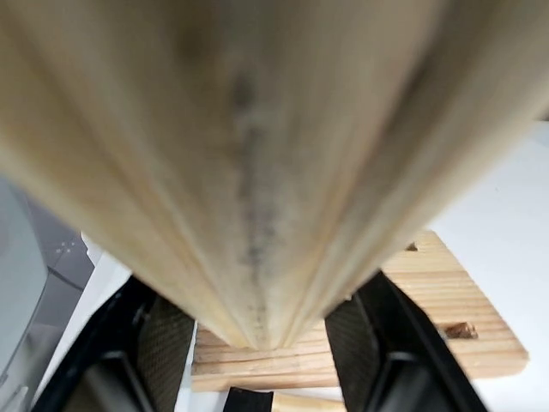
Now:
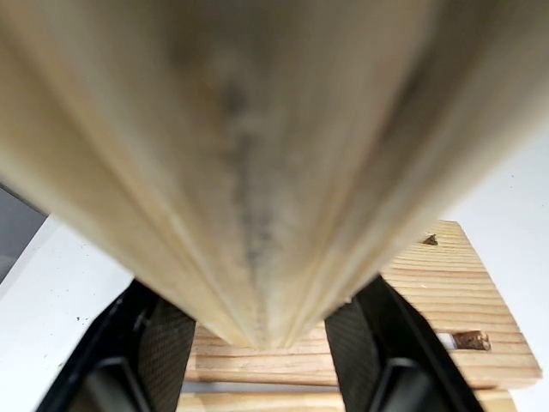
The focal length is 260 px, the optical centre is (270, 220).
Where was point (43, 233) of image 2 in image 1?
[84, 304]
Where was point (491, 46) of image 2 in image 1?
on the gripper
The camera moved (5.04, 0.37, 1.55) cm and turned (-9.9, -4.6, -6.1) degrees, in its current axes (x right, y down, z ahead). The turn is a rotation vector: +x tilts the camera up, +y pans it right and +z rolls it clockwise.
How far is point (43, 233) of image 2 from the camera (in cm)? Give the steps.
Match in image 1: (84, 304)
Lens distortion: small
With the camera's turn undone = (84, 304) rotated by (9.9, 4.6, 6.1) degrees = (114, 236)
Parallax in x = 114 − 43 = 71 px
Pixels from centre = 114 − 270 = -156 px
Depth = (focal length × move right − pixels from centre × move ahead) / parallax = (260 × 5.04 − (-156) × 1.55) / 71 = (1310.4 − (-241.8)) / 71 = 1552.2 / 71 = 21.9 cm
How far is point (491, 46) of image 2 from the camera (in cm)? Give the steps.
Match in image 1: it moves with the camera, so can't triangulate
Depth ≈ 3.9 cm
